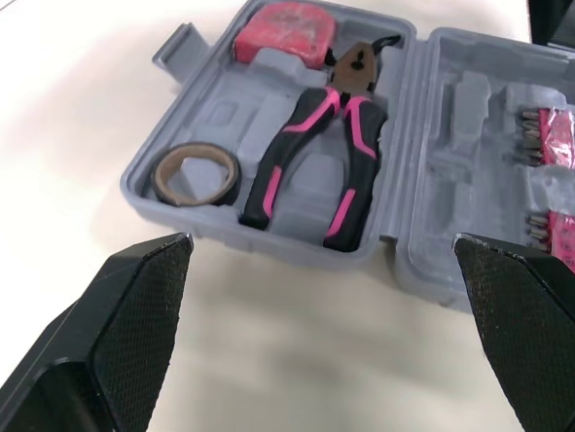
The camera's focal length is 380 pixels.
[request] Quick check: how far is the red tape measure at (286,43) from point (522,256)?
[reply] 8.0 in
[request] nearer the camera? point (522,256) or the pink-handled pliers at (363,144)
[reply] point (522,256)
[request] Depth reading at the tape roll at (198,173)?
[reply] 7.5 in
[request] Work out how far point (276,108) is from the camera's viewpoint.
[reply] 8.6 in
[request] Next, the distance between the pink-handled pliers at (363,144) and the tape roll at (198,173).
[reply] 3.3 in
